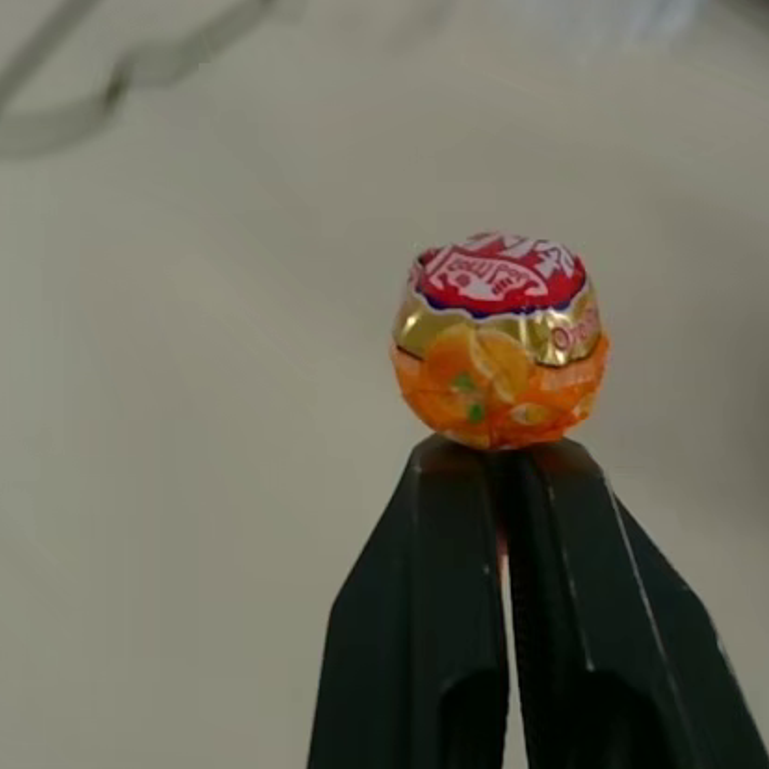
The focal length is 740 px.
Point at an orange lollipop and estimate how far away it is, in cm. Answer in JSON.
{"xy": [496, 338], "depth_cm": 8.3}
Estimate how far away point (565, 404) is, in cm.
8.5
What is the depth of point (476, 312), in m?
0.084
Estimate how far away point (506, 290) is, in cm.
8.5
